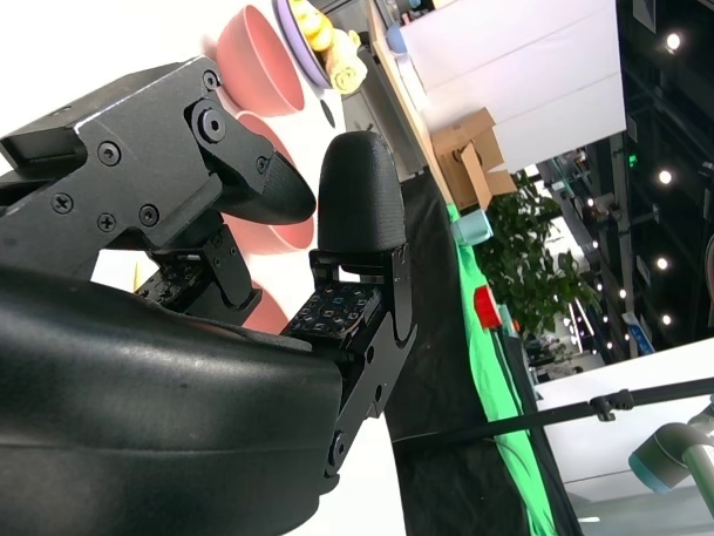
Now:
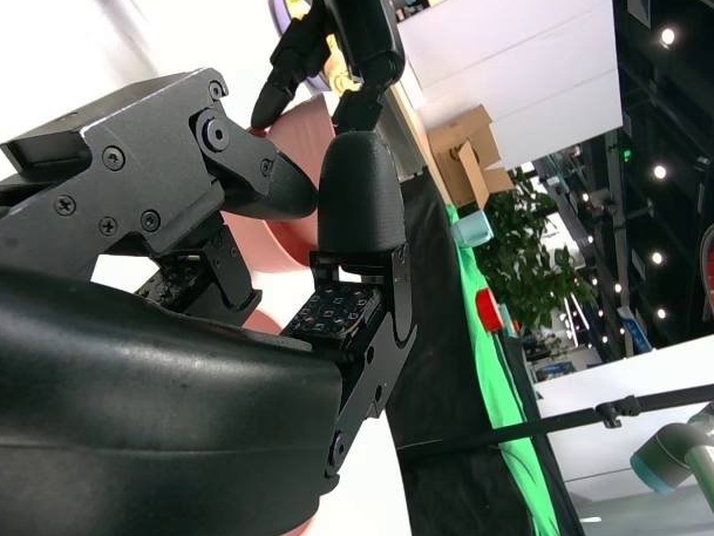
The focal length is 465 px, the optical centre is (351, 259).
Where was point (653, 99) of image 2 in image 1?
[658, 104]
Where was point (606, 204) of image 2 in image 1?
[611, 209]
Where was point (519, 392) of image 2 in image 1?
[518, 390]
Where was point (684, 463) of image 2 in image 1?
[681, 463]
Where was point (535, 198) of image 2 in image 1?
[539, 202]
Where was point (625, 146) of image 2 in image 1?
[630, 151]
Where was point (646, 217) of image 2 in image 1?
[651, 223]
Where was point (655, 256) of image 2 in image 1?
[661, 261]
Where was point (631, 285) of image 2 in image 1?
[636, 291]
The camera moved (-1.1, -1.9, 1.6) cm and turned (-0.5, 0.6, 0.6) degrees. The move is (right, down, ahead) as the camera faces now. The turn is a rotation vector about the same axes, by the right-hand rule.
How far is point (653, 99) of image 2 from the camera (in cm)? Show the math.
Match in image 1: (658, 104)
Lens distortion: small
Corrected for the turn = (658, 104) rotated by (0.5, -0.6, -0.6) degrees = (650, 97)
Shift in x = 650 − 653 = -3 px, too small to triangulate
Estimated depth ≈ 402.2 cm
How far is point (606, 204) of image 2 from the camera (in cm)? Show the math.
Match in image 1: (611, 209)
Lens distortion: small
Corrected for the turn = (611, 209) rotated by (0.5, -0.6, -0.6) degrees = (604, 203)
Shift in x = 604 − 606 = -2 px, too small to triangulate
Estimated depth ≈ 483.1 cm
